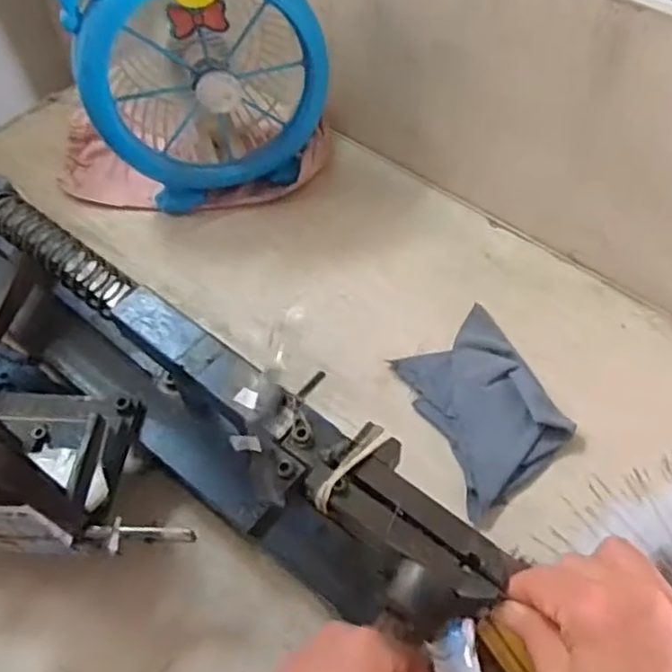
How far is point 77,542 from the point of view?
1.435 feet

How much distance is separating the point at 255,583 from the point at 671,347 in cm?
41.9

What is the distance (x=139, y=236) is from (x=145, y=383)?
231mm

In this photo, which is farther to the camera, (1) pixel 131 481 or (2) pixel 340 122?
(2) pixel 340 122

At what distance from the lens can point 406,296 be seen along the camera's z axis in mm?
624

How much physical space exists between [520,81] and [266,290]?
316 millimetres

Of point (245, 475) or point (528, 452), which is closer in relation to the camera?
point (245, 475)

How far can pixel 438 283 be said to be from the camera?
0.631 metres

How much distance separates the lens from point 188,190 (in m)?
0.672

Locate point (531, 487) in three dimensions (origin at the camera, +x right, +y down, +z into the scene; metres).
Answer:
(0.162, 0.125, 0.502)

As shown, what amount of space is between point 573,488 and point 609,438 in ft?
0.200

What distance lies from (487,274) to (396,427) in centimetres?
19.7

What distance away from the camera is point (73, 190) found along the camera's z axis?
71.5 centimetres

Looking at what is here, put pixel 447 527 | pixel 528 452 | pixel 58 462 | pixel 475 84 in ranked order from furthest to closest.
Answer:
1. pixel 475 84
2. pixel 528 452
3. pixel 58 462
4. pixel 447 527

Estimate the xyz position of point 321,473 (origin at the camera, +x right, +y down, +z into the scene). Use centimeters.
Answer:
(-0.7, 7.6, 35.4)

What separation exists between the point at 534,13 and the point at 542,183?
0.565ft

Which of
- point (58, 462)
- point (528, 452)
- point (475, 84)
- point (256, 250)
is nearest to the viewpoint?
point (58, 462)

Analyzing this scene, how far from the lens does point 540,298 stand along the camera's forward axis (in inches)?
23.90

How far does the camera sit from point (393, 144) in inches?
27.19

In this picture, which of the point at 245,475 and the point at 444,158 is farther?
the point at 444,158

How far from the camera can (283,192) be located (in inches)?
27.32

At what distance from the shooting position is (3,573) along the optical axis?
0.503m

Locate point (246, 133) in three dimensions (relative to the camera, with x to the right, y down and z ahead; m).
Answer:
(-0.101, -0.234, 0.719)
